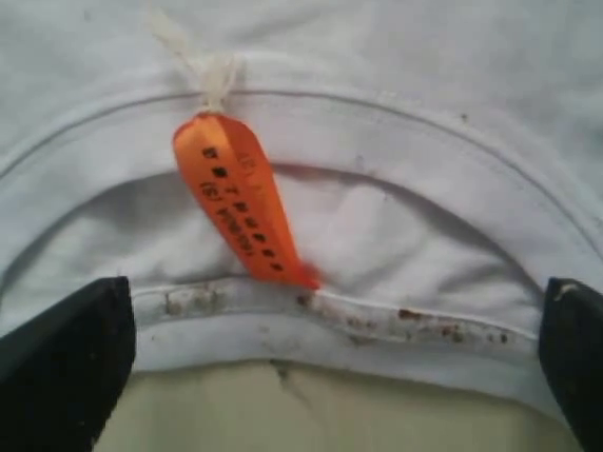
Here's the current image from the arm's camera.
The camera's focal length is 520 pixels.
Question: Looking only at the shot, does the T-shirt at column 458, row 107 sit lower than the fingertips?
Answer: No

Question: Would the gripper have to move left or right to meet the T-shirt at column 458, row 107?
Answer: Right

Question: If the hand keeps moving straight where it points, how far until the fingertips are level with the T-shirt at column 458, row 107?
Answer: 0.9 inches

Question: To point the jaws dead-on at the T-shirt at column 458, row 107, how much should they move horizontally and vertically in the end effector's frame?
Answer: 1.1 inches to the right / 1.7 inches up

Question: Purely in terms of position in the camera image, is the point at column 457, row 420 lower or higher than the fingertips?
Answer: Lower

